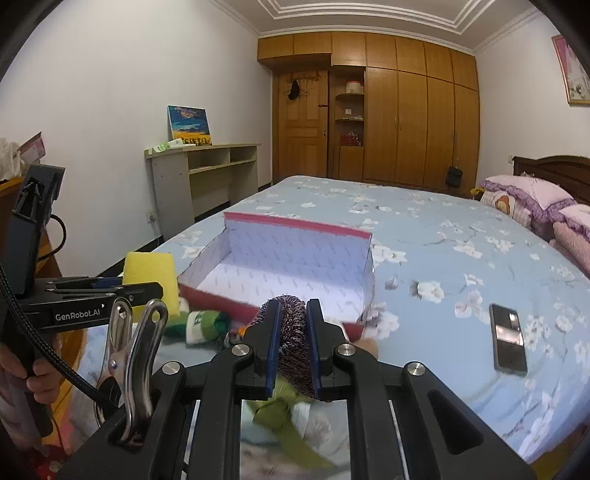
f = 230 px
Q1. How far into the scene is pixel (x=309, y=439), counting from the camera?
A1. 16.8 cm

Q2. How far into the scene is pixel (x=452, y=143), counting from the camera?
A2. 218.3 cm

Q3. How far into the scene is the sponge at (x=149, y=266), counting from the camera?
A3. 18.7 cm

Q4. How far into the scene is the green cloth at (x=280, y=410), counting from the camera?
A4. 17.5 cm

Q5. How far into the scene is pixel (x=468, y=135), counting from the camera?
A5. 204.8 cm

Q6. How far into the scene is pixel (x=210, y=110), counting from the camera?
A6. 182.7 cm

